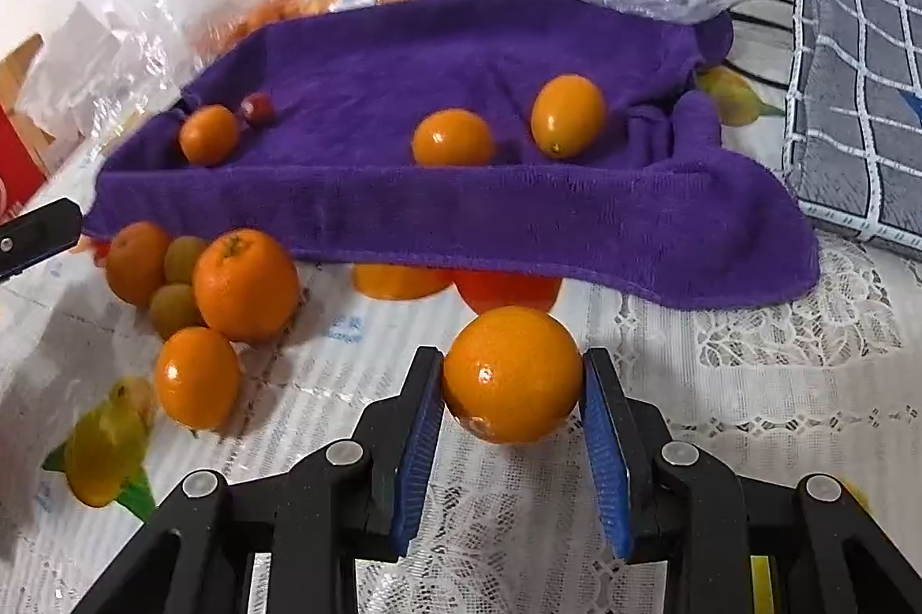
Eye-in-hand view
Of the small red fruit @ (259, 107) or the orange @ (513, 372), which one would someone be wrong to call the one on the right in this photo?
The small red fruit

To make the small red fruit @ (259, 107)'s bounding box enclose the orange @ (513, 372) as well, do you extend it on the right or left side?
Right

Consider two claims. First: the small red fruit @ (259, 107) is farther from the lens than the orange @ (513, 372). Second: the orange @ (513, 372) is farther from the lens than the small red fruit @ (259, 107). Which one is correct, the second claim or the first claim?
The first claim

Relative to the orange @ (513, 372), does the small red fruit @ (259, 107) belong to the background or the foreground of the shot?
The background

